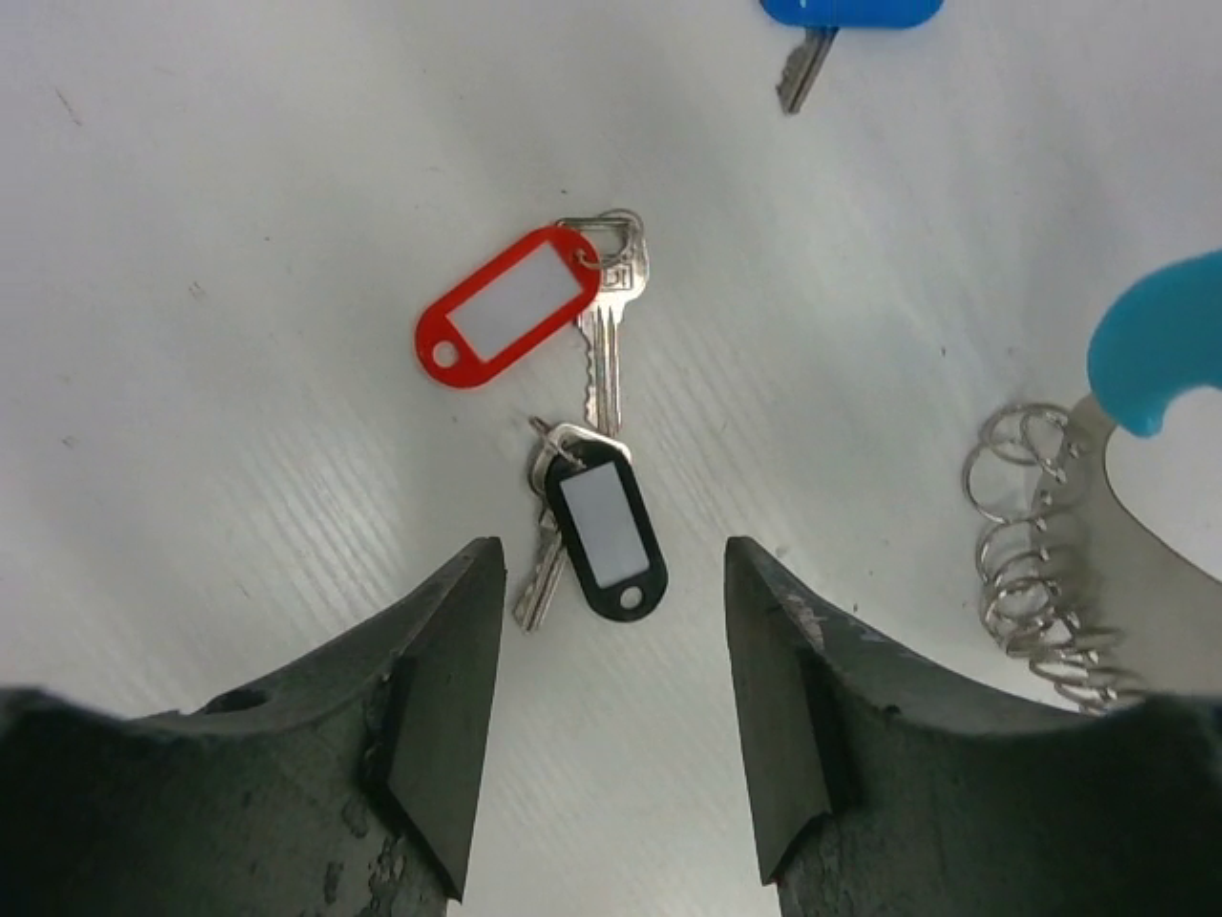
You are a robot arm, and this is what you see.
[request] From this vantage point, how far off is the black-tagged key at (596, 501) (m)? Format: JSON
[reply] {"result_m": 0.184}
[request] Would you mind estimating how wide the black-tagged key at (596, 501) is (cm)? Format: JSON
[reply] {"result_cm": 2.1}
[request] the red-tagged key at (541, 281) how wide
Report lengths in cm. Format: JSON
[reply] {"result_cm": 2.1}
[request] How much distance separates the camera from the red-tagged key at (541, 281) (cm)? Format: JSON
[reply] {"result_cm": 17.4}
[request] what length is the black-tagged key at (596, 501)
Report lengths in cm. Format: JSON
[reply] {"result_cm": 4.8}
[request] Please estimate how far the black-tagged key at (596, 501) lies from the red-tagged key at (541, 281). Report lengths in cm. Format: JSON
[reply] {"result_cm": 5.4}
